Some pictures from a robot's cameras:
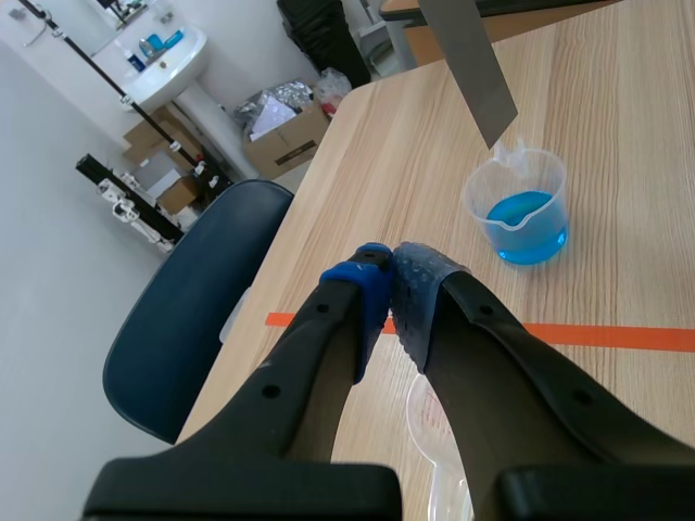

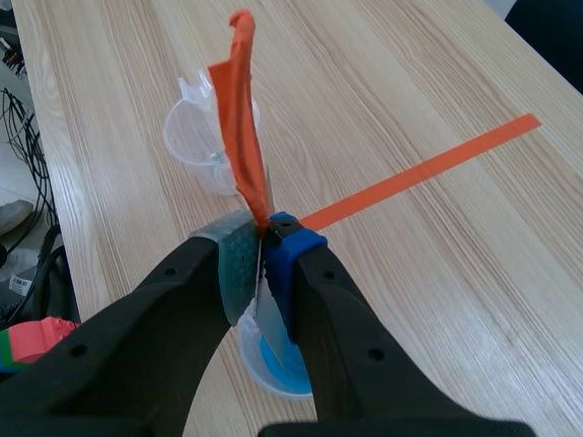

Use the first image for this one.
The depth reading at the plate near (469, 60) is 31 cm.
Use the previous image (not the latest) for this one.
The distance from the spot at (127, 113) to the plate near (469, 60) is 249 cm.
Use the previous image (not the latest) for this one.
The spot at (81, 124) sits 210 cm from the camera.
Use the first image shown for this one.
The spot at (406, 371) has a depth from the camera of 44 cm.
